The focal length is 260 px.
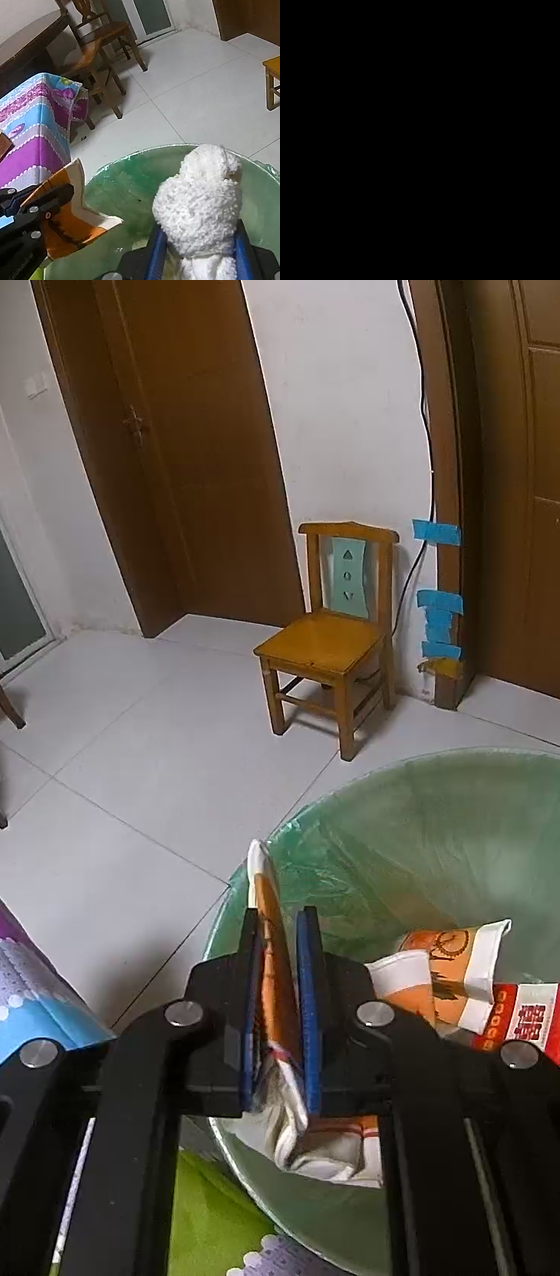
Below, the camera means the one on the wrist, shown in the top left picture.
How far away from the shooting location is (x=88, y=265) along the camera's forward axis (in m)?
0.251

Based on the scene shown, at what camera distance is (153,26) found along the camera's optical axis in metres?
2.332

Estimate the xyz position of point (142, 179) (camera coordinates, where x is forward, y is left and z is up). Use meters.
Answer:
(0.284, -0.003, -0.043)

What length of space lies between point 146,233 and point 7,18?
224.5 centimetres

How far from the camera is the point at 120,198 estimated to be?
0.941 ft

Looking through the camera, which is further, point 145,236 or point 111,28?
point 111,28

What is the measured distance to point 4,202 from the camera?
18.1 centimetres

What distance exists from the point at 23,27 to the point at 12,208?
2228 millimetres

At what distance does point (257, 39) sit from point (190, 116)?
3.090ft

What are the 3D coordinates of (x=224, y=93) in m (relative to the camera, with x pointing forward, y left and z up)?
(1.389, -0.464, 0.265)

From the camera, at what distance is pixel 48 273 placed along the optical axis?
214 mm

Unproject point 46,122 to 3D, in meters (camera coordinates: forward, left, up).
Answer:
(0.449, 0.170, 0.034)

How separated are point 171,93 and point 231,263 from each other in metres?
1.548

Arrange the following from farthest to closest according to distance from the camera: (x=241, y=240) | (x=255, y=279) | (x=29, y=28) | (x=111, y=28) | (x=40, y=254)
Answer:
(x=111, y=28)
(x=29, y=28)
(x=40, y=254)
(x=241, y=240)
(x=255, y=279)

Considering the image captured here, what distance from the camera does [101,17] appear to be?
2.059 metres

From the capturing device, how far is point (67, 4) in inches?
75.50

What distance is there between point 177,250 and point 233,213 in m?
0.029

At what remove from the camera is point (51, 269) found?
21.9cm

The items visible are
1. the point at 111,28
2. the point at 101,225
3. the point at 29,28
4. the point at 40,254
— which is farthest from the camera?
the point at 111,28

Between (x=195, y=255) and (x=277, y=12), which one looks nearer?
(x=195, y=255)

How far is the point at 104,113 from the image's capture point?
5.665 ft

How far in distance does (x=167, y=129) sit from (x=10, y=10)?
5.627ft

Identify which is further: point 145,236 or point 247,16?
point 247,16
